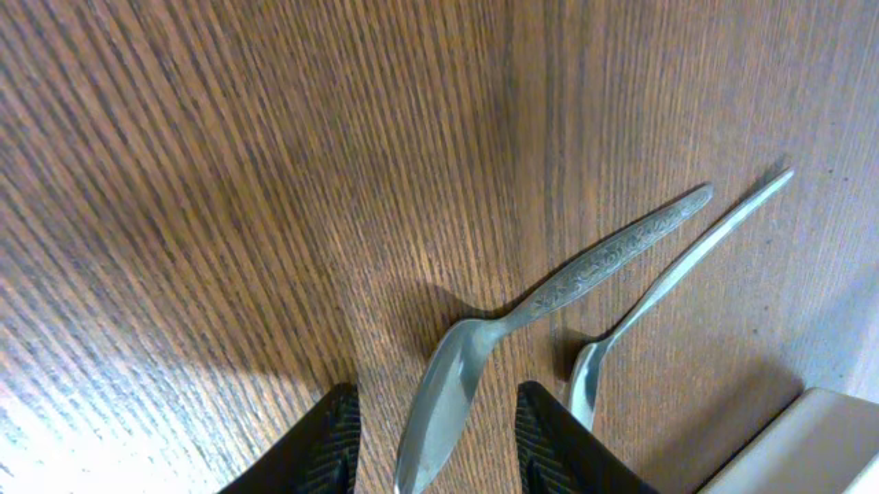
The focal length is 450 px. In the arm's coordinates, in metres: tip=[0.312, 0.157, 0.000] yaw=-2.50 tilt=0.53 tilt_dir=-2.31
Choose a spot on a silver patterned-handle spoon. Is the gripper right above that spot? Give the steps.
Silver patterned-handle spoon: pixel (577, 280)
Spot straight below the gripper: (411, 374)
Gap right in the picture ≈ 0.052 m
Gap up in the picture ≈ 0.013 m
Picture right, in the arm's axes = (cos(yaw), sin(yaw)) = (cos(-2.50), sin(-2.50)) = (-0.801, -0.598)
Picture up, in the arm's axes = (-sin(yaw), cos(yaw)) = (0.598, -0.801)
Move = gap right × picture right + gap up × picture up = 0.052 × (-0.801, -0.598) + 0.013 × (0.598, -0.801) = (-0.034, -0.042) m
New position = tip + move = (0.312, 0.157) + (-0.034, -0.042) = (0.278, 0.115) m
Length of the move = √((-0.034)² + (-0.042)²) = 0.054 m
Lined up (within 0.02 m)? 0.054 ≥ 0.02, so no
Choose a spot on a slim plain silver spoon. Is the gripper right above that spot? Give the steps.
Slim plain silver spoon: pixel (681, 268)
Spot straight below the gripper: (411, 374)
Gap right in the picture ≈ 0.106 m
Gap up in the picture ≈ 0.005 m
Picture right, in the arm's axes = (cos(yaw), sin(yaw)) = (cos(-2.50), sin(-2.50)) = (-0.801, -0.598)
Picture up, in the arm's axes = (-sin(yaw), cos(yaw)) = (0.598, -0.801)
Move = gap right × picture right + gap up × picture up = 0.106 × (-0.801, -0.598) + 0.005 × (0.598, -0.801) = (-0.082, -0.067) m
New position = tip + move = (0.312, 0.157) + (-0.082, -0.067) = (0.230, 0.090) m
Length of the move = √((-0.082)² + (-0.067)²) = 0.106 m
Lined up (within 0.02 m)? 0.106 ≥ 0.02, so no
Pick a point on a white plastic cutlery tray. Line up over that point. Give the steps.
White plastic cutlery tray: pixel (817, 439)
Spot straight below the gripper: (411, 374)
Gap right in the picture ≈ 0.233 m
Gap up in the picture ≈ -0.113 m
Picture right, in the arm's axes = (cos(yaw), sin(yaw)) = (cos(-2.50), sin(-2.50)) = (-0.801, -0.598)
Picture up, in the arm's axes = (-sin(yaw), cos(yaw)) = (0.598, -0.801)
Move = gap right × picture right + gap up × picture up = 0.233 × (-0.801, -0.598) + (-0.113) × (0.598, -0.801) = (-0.254, -0.049) m
New position = tip + move = (0.312, 0.157) + (-0.254, -0.049) = (0.058, 0.108) m
Length of the move = √((-0.254)² + (-0.049)²) = 0.259 m
Lined up already (within 0.02 m)? 0.259 ≥ 0.02, so no
